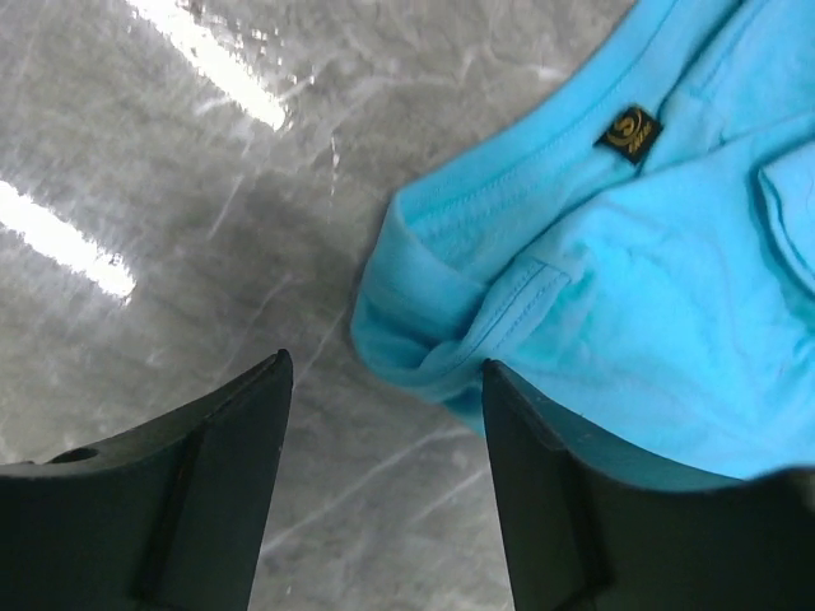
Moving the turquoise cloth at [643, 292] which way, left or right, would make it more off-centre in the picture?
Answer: Right.
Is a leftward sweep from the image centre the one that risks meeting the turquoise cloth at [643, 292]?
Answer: No.
